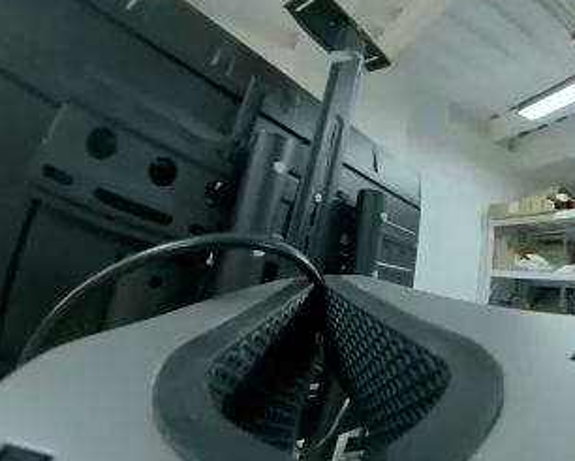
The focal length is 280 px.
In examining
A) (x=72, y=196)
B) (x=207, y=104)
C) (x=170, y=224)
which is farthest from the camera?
(x=207, y=104)

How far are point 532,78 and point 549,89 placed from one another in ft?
2.032

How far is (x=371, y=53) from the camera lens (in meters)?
0.530

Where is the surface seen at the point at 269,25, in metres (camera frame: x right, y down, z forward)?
(-0.175, -1.523, 1.770)

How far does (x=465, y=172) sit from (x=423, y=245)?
891mm

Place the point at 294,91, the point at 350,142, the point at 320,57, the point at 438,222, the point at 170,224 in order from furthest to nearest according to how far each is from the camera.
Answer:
the point at 438,222 > the point at 320,57 > the point at 350,142 > the point at 294,91 > the point at 170,224

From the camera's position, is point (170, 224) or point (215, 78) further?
point (215, 78)

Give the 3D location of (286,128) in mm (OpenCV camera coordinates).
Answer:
(-4, -186, 505)

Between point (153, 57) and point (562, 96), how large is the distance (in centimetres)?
219.6

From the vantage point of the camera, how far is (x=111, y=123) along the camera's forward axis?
0.256m

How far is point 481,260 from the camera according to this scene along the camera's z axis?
2.312m

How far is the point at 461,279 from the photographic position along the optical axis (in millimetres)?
2211

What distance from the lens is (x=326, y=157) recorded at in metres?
0.430

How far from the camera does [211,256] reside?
0.354m

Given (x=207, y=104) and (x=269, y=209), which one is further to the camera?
(x=207, y=104)

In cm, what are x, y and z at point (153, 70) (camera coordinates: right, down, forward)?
(-19.6, -20.8, 33.7)

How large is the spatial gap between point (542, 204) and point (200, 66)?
98.48 inches

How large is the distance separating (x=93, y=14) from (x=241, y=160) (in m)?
0.295

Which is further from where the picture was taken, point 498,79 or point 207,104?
point 498,79

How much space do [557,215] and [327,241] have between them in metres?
2.255

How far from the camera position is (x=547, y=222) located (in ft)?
5.927

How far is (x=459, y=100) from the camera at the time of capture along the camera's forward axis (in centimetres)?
223.1

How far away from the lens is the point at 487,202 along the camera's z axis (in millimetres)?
2386
